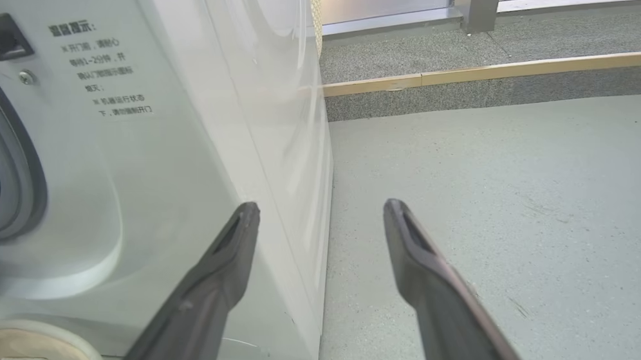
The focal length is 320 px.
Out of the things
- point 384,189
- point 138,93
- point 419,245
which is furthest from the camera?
point 384,189

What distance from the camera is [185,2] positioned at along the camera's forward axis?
0.493 feet

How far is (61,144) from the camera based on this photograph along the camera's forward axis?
0.683ft

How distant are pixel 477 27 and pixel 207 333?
111.6cm

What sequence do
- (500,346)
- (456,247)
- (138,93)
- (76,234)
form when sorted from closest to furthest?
(500,346)
(138,93)
(76,234)
(456,247)

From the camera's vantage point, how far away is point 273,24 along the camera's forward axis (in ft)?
0.985

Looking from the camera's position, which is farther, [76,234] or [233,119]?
[76,234]

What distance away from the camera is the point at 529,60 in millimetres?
791

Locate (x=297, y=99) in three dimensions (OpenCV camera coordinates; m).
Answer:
(-0.029, -0.102, 0.398)

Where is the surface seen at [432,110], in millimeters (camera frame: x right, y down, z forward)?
(318, -198, 891)

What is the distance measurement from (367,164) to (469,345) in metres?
0.716

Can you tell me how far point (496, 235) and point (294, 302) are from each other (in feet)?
1.411

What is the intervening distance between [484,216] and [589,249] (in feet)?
0.565

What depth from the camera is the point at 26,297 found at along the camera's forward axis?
34.4 cm

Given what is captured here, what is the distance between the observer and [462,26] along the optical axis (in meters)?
0.973

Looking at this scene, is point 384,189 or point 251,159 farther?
point 384,189

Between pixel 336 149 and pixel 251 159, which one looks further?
pixel 336 149

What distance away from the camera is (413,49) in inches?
36.93

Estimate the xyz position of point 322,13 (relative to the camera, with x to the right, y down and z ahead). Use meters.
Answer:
(0.007, -0.563, 1.039)

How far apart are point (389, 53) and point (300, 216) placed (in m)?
0.735

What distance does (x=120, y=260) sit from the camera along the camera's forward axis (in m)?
0.265

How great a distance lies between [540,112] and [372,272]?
0.652 metres

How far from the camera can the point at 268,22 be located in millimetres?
287
